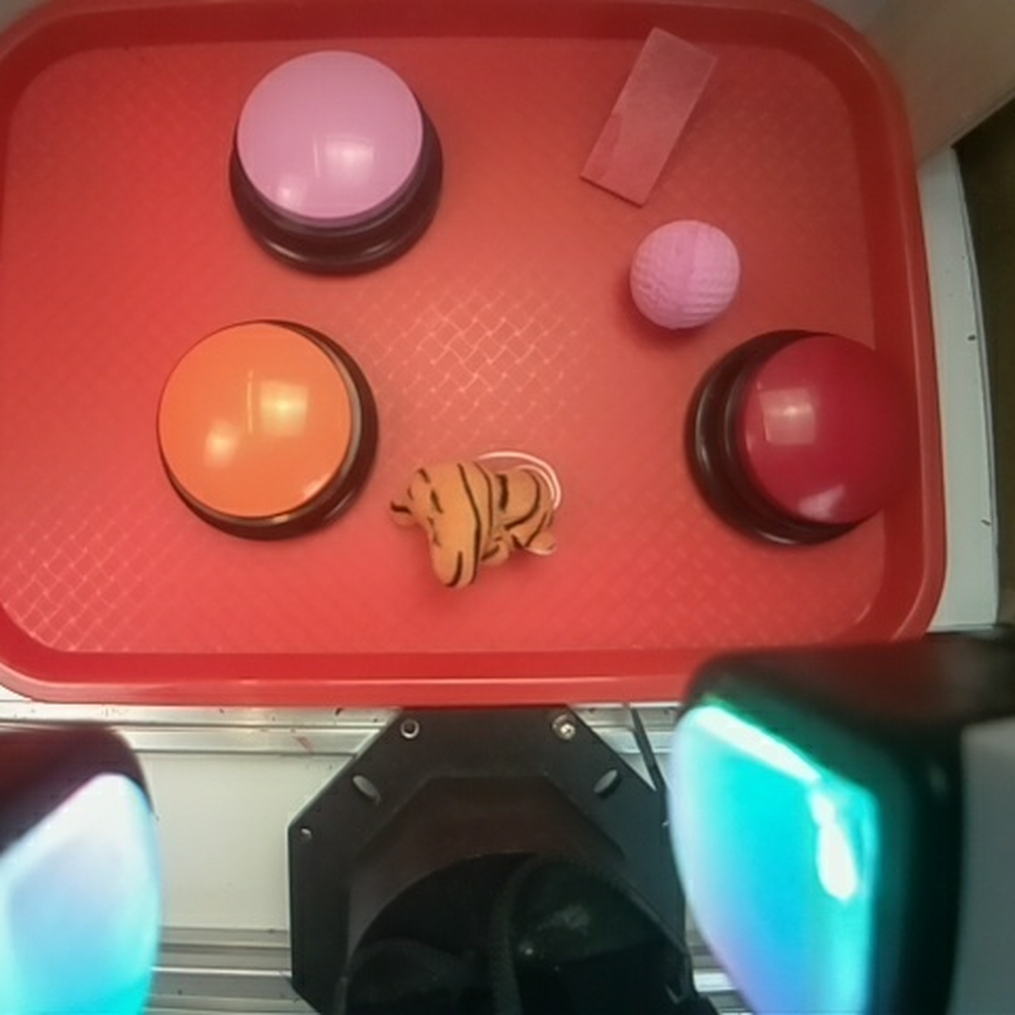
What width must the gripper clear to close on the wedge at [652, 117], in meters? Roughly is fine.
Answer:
That'd be about 0.03 meters.
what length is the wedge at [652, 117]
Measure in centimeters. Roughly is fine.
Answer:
It's about 7 centimeters long.
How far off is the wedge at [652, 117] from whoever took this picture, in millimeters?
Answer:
Estimated at 281 millimeters.
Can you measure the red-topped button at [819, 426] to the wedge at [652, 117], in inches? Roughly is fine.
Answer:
Somewhere around 6 inches.
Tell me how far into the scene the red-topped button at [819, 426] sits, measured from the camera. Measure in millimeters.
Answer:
It's 255 millimeters away.
